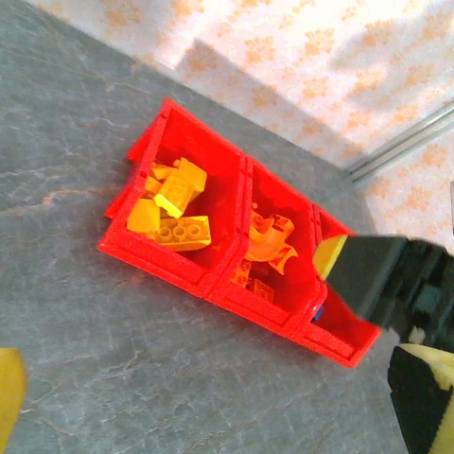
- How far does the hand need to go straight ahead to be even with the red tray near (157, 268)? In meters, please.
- Close to 0.231 m.
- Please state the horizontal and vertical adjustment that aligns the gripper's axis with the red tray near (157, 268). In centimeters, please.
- It's 4.5 cm left and 11.6 cm down.
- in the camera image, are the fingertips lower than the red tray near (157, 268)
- Yes.
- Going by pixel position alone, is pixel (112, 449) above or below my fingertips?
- Pixel (112, 449) appears below the fingertips in the picture.
